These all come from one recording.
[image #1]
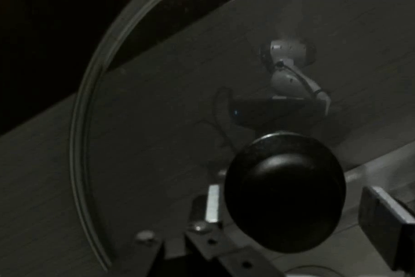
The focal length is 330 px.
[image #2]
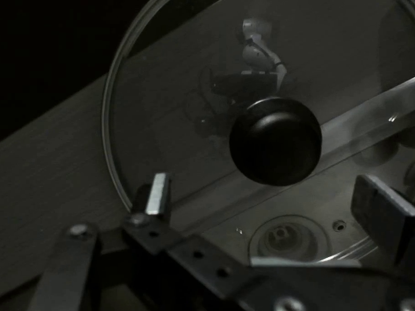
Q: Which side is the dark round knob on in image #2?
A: Right.
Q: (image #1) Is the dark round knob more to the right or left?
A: Right.
